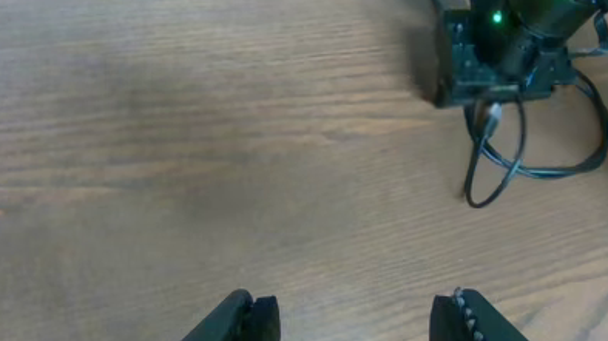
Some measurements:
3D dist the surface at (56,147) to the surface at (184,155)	93 mm
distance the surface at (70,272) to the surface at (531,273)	353 mm
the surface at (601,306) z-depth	405 mm
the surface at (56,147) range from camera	398 mm
